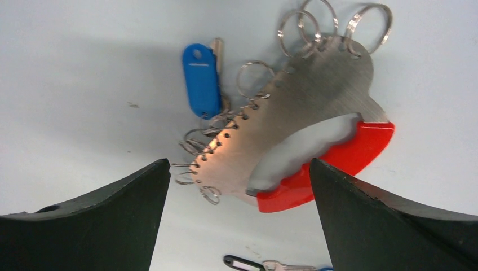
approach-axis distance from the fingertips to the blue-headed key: 3.9 centimetres
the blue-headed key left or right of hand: left
